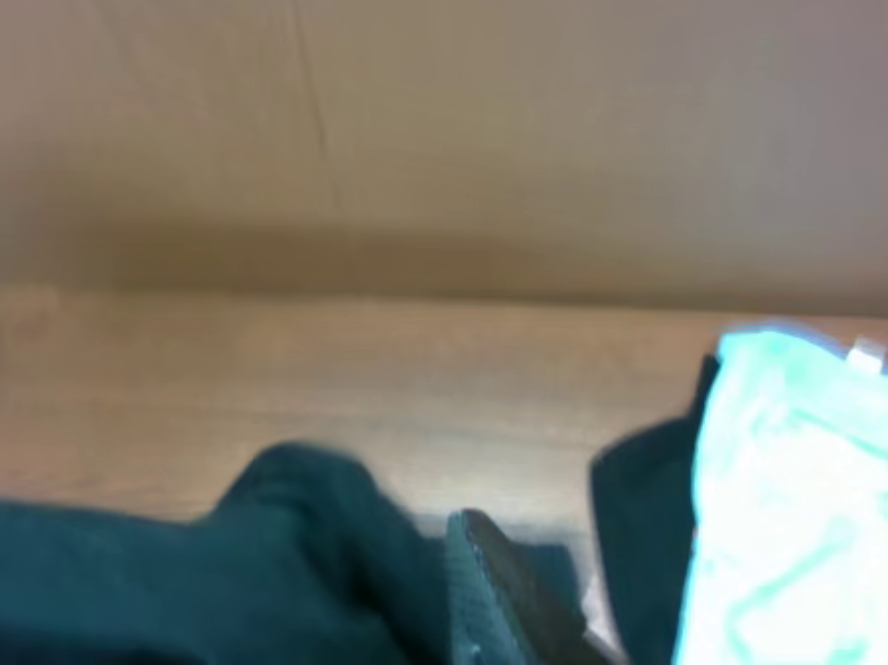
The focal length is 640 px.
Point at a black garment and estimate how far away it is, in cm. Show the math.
Pixel: (640, 470)
Endpoints: (592, 499), (693, 513)
Apparent span = sqrt((693 - 592)^2 + (513 - 499)^2) = 102 px
Real span ≈ 8.6 cm
Depth = focal length * real span / apparent span = 640 * 8.6 / 102 = 54.0 cm
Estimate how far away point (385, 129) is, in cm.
53.7
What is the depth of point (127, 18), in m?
0.47
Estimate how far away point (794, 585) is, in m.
0.51
